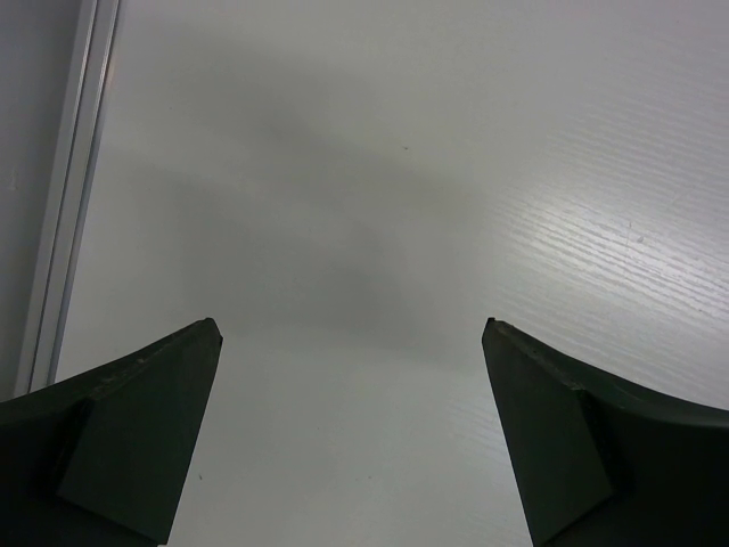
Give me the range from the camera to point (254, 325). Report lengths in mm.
245 mm
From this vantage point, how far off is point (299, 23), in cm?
21.2 cm
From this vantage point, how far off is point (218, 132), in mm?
228 mm
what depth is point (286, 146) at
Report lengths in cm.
22.4 cm
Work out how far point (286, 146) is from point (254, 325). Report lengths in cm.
9.7 cm
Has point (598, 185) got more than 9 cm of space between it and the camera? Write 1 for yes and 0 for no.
1
